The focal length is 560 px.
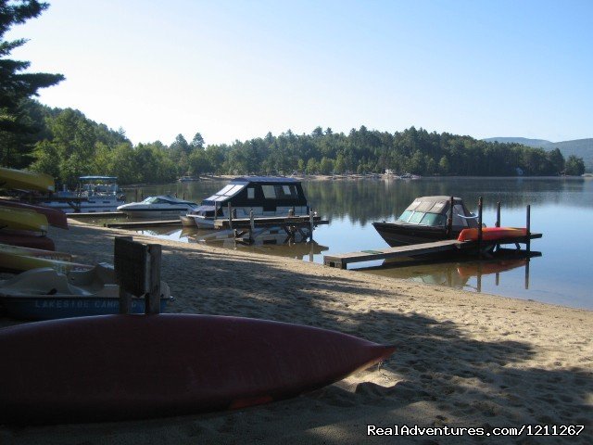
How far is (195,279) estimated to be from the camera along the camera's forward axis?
10570 millimetres

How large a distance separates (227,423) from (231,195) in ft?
80.0

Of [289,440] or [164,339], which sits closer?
[289,440]

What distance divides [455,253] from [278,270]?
32.5ft

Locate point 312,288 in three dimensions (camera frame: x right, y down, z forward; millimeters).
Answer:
(304, 1242, 10500)

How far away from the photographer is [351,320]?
25.1 ft

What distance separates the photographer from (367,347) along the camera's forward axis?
4.99 m

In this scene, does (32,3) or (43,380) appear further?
(32,3)

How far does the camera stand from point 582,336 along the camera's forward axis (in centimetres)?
783

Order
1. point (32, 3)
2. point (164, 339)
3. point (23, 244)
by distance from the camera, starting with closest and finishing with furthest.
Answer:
point (164, 339) → point (23, 244) → point (32, 3)

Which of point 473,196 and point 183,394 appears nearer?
point 183,394

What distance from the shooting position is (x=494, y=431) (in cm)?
398

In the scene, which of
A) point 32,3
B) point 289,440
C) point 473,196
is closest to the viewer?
point 289,440

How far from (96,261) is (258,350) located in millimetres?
8843

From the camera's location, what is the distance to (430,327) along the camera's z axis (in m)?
7.48

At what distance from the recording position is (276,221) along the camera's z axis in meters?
25.5

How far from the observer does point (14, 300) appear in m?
5.96

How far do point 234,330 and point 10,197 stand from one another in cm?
2881

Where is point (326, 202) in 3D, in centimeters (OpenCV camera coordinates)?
(298, -197, 5544)

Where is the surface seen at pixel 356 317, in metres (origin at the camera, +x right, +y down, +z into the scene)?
(0.84, 1.33, 7.85)

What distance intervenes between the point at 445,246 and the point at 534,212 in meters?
28.7

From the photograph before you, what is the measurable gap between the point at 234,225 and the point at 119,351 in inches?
812

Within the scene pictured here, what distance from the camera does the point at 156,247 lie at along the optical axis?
404 centimetres
